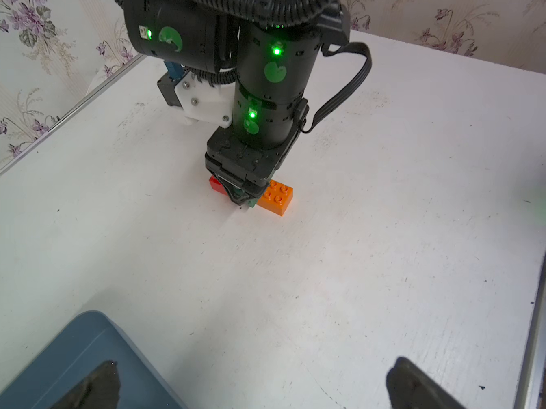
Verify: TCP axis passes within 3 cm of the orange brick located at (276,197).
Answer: no
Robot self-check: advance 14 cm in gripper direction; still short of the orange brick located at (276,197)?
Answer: yes
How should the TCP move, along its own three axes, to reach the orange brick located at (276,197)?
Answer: right by 2.5 cm, down by 4.5 cm, forward by 25.2 cm
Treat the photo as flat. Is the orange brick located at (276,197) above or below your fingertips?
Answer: above
